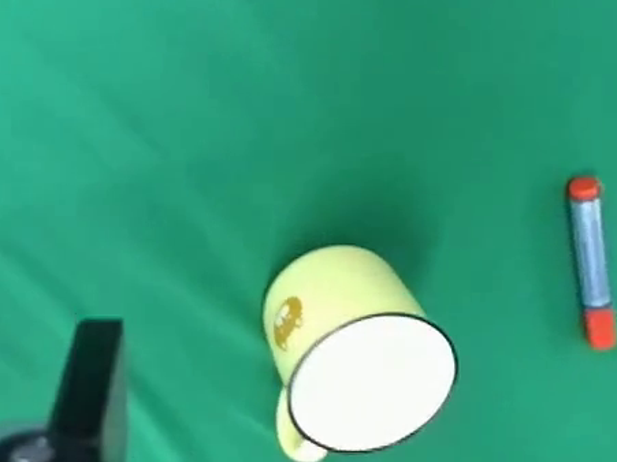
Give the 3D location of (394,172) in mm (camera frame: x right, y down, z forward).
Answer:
(49, -34, 592)

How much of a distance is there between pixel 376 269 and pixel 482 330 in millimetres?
127

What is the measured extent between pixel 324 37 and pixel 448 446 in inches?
12.87

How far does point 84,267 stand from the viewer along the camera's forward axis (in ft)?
1.855

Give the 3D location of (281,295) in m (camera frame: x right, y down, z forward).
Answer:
(-0.017, 0.039, 0.594)

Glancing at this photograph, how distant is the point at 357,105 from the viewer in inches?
22.18

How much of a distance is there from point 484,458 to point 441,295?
0.156 m

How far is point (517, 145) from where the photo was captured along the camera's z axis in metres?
0.606

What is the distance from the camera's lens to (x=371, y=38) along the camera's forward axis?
546mm

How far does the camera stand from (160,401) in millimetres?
630

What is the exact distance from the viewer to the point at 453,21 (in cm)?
55.4

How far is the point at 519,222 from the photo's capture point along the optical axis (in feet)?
2.083

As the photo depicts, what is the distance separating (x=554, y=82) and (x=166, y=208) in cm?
23.4

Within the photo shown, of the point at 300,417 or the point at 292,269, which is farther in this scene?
the point at 292,269

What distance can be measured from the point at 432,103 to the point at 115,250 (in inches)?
7.81

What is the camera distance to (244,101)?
54.3 cm

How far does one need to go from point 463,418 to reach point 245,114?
0.953 feet

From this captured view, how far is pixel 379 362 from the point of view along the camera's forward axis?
0.552m

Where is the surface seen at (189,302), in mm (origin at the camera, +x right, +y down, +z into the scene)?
(-72, 43, 599)
